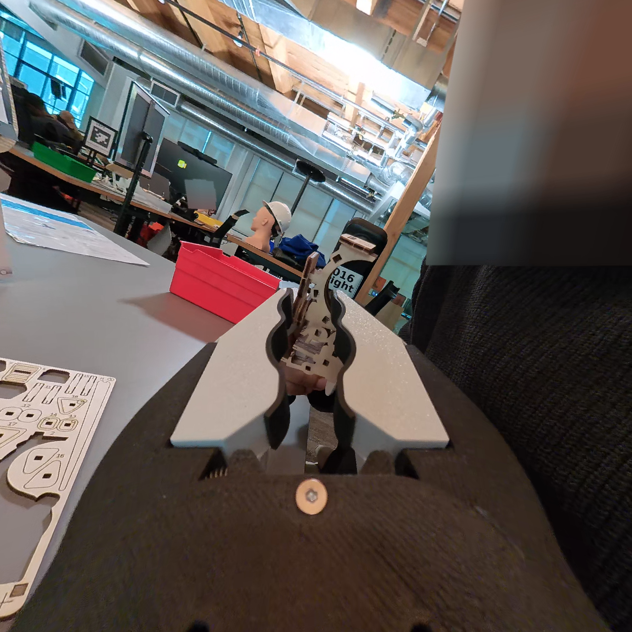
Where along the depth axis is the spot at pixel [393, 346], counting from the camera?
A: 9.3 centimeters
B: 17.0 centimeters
A
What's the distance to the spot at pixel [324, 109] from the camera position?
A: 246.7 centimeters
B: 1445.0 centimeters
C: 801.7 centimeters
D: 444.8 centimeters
D
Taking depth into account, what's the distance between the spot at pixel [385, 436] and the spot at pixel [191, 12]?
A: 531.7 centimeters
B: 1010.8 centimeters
A
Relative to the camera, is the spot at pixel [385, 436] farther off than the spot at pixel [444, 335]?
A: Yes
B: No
B
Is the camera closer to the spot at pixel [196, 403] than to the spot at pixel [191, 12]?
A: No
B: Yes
B
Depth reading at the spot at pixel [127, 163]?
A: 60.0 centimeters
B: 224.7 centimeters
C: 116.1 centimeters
C
